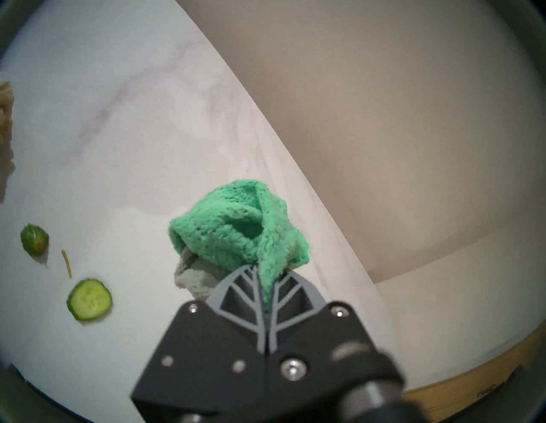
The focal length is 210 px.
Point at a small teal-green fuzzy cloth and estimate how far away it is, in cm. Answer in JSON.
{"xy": [236, 233], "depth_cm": 10.3}
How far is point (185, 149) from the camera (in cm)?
28.7
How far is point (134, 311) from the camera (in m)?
0.145
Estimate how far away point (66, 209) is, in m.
0.136
